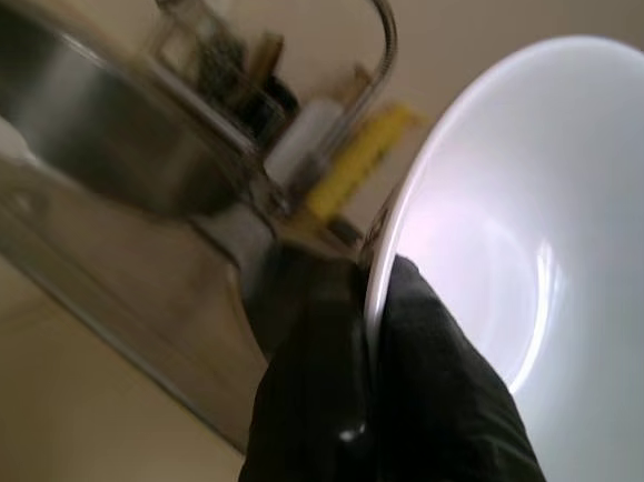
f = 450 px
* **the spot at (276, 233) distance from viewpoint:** 45.1cm
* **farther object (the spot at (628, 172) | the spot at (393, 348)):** the spot at (628, 172)
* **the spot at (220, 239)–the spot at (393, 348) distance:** 29.4cm
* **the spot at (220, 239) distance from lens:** 34.5cm
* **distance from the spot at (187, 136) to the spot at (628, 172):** 50.4cm
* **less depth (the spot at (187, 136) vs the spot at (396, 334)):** the spot at (396, 334)
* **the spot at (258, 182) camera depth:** 55.9cm
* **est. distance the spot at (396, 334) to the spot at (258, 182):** 50.9cm
